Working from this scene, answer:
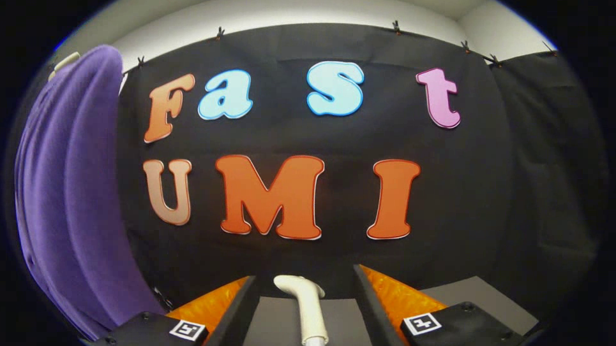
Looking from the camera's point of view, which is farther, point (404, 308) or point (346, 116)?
point (346, 116)

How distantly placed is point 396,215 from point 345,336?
1.705 ft

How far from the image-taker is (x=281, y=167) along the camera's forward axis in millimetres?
666

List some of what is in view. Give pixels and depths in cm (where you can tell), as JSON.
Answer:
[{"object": "purple garment", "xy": [72, 197]}, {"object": "garment steamer", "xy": [302, 301], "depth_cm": 27.4}, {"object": "black cloth wall", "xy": [506, 209]}, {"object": "grey tabletop", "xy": [468, 295], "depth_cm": 27.2}]

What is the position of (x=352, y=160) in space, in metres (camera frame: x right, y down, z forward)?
(0.143, -0.046, 0.661)

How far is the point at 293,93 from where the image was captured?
0.670 meters

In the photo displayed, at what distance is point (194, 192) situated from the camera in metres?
0.700

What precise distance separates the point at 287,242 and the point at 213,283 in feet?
1.396

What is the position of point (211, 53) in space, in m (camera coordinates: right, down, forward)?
(-0.425, -0.635, 0.717)

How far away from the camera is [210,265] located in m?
0.705

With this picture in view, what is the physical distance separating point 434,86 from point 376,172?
0.468 m

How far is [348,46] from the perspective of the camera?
662 millimetres

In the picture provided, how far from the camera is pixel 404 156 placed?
0.653m

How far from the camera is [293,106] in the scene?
0.670 m

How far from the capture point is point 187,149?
2.305 feet

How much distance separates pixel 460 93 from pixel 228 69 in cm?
92.9

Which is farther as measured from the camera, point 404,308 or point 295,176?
point 295,176
